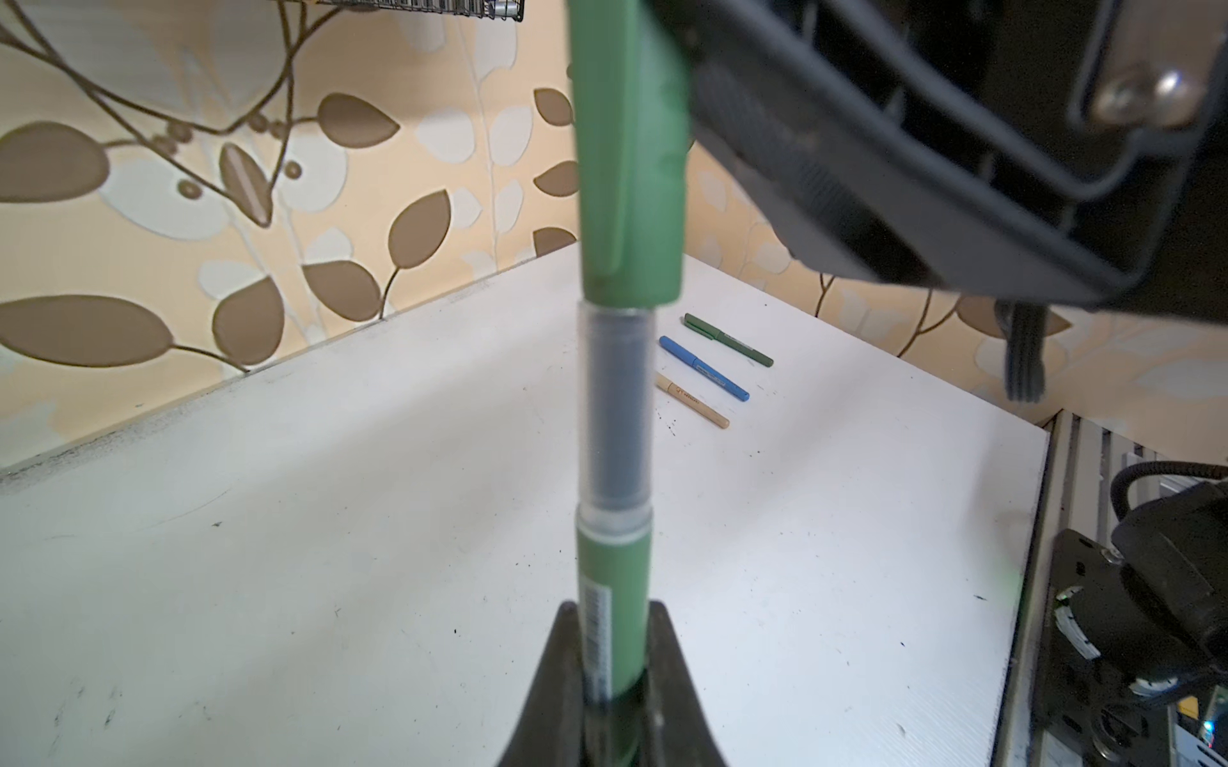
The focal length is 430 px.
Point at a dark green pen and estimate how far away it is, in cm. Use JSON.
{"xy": [692, 321], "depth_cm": 60.8}
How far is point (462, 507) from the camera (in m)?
0.391
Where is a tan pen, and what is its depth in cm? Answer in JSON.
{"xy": [667, 385], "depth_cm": 51.5}
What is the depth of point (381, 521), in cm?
37.5
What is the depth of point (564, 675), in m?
0.071
